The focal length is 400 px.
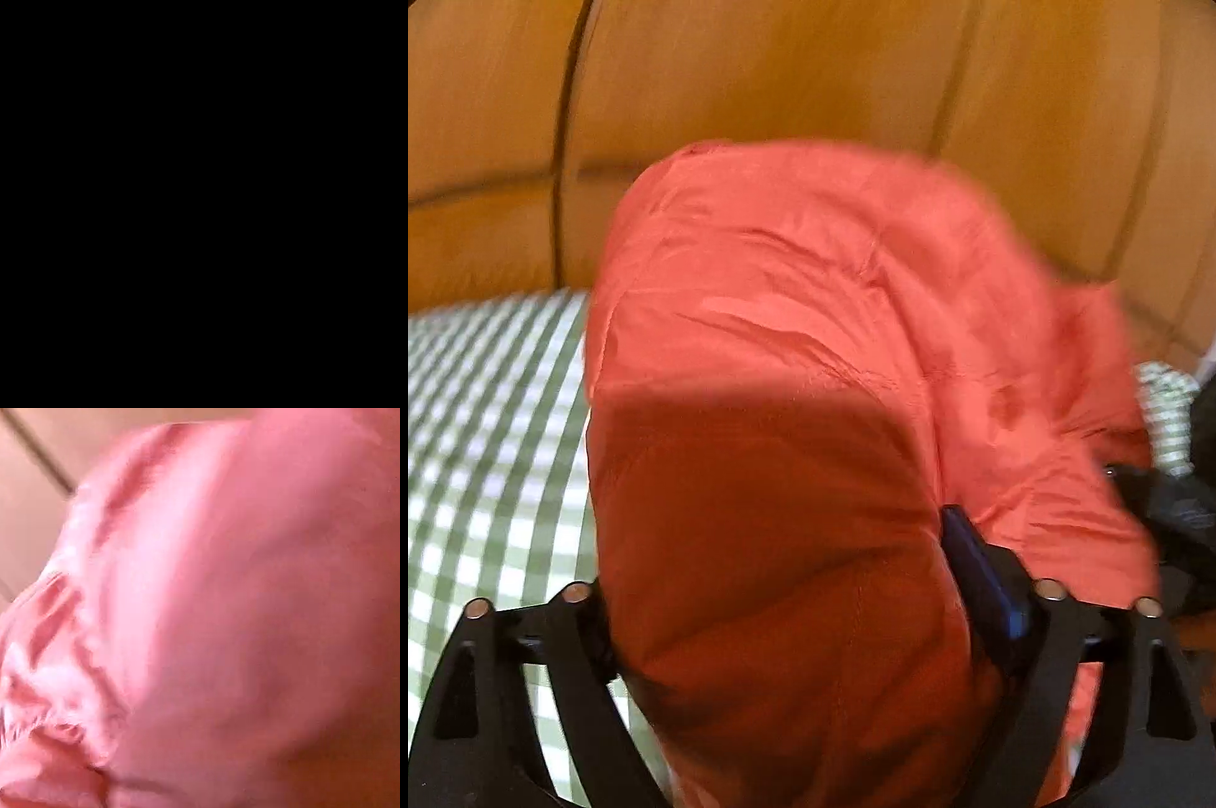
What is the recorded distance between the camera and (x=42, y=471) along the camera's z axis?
0.55 m

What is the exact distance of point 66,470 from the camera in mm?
535

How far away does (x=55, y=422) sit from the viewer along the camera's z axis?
483 mm

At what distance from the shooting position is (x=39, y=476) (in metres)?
0.56

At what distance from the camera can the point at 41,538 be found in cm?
65.9
